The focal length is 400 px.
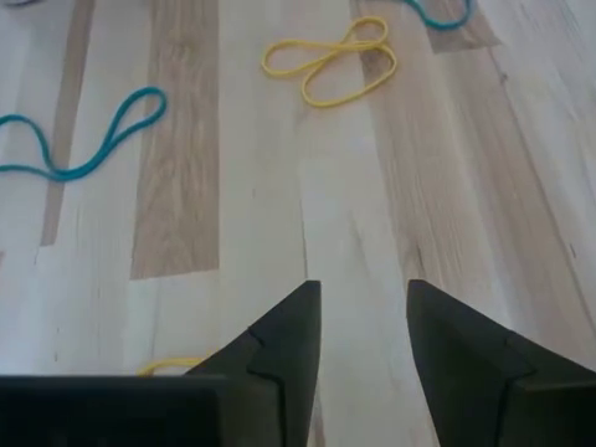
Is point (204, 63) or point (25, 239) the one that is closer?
point (25, 239)

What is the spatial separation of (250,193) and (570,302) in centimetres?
16.2

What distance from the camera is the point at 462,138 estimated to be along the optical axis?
0.209 m

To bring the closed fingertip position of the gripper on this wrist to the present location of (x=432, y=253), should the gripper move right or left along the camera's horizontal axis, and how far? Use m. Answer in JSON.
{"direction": "right", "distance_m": 0.046}

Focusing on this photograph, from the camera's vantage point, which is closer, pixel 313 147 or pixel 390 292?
pixel 390 292

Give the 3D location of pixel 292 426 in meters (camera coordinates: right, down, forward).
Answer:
(-0.001, 0.034, 0.067)

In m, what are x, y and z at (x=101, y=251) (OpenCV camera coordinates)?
(-0.102, 0.015, 0.216)

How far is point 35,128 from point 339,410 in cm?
24.1

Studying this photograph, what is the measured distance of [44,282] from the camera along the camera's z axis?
21.5 centimetres

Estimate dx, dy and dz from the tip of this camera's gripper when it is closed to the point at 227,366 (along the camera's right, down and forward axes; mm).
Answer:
(-29, 2, -46)

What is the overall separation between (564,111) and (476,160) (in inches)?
2.30

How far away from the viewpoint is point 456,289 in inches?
7.04

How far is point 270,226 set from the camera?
0.678 ft

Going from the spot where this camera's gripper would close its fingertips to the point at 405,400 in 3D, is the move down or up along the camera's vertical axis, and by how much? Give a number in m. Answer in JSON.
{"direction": "down", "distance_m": 0.055}

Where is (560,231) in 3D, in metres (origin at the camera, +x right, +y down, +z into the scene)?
(0.125, 0.004, 0.181)

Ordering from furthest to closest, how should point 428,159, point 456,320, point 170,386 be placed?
1. point 428,159
2. point 456,320
3. point 170,386

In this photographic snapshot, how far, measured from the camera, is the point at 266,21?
26.5cm

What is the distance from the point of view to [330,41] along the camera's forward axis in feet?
0.821

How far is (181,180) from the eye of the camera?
0.226 meters

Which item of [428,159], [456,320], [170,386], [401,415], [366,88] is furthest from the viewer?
[366,88]

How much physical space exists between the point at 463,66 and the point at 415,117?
0.046 metres

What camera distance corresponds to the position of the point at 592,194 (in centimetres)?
18.6

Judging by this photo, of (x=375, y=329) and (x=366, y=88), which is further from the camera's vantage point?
(x=366, y=88)

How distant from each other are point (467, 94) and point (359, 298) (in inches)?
5.16

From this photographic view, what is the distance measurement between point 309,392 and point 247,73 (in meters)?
0.211

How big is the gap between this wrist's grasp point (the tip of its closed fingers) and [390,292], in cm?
8.1

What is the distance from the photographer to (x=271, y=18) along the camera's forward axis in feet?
0.874
